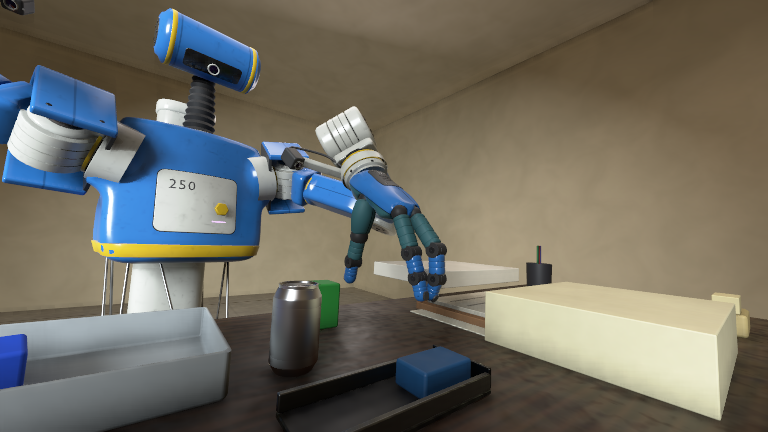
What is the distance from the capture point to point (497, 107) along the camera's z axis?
343.1cm

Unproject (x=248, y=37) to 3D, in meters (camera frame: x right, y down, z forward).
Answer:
(-1.434, -1.888, 3.051)

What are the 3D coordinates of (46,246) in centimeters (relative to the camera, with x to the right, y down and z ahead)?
(-374.7, 33.9, 320.2)

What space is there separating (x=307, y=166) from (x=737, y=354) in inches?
31.60

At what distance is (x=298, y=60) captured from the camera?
341.0cm

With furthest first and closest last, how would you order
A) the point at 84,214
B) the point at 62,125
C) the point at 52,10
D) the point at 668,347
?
the point at 84,214
the point at 52,10
the point at 62,125
the point at 668,347

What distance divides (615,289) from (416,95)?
3.933 m

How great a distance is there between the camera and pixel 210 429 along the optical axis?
254 millimetres

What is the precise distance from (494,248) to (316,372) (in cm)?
323.3

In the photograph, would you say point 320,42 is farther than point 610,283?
Yes

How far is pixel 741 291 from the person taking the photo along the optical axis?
1884 mm

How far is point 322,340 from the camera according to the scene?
0.485 metres

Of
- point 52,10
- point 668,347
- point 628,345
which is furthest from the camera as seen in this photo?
point 52,10

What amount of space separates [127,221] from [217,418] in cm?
49.2

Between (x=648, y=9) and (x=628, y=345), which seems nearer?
(x=628, y=345)

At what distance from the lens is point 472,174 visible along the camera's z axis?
3.629m

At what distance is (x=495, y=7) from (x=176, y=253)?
9.978 feet

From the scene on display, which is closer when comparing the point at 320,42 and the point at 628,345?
the point at 628,345

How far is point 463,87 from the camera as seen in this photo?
3.830 metres

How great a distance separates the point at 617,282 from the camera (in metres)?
2.394

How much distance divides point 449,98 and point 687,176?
2697 mm

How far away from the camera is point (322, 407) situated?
0.932ft

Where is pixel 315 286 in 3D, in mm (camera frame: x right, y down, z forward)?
(-90, 92, 377)
